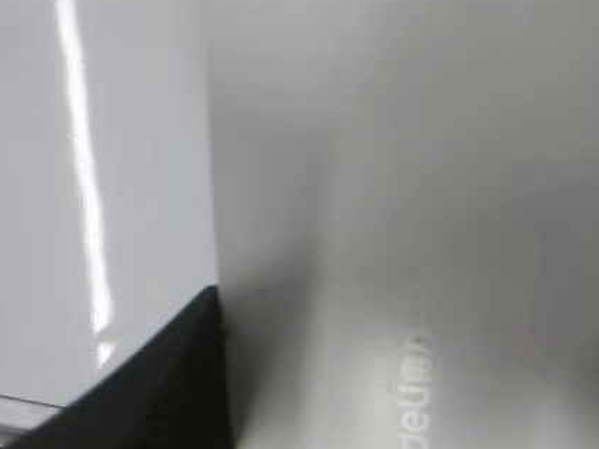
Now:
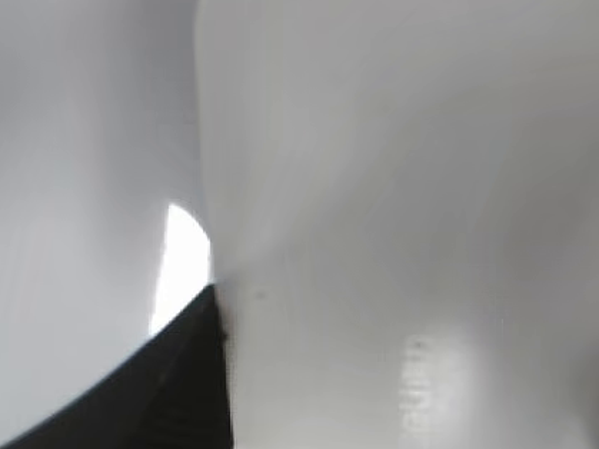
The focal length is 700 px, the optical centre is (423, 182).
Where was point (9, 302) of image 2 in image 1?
out of view
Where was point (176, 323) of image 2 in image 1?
on the gripper
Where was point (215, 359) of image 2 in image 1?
on the gripper
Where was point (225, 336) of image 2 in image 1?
on the gripper
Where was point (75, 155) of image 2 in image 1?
out of view
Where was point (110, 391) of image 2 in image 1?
on the gripper
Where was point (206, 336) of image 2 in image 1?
on the gripper
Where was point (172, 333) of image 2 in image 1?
on the gripper
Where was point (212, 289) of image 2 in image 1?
on the gripper
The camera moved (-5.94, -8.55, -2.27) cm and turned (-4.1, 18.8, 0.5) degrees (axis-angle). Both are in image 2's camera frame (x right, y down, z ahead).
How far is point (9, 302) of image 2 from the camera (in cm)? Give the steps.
Same point in image 1: out of view, so can't triangulate
Depth ≈ 13.8 cm
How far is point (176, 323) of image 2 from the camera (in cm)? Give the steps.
Same point in image 1: it moves with the camera, so can't triangulate
Depth ≈ 10.1 cm
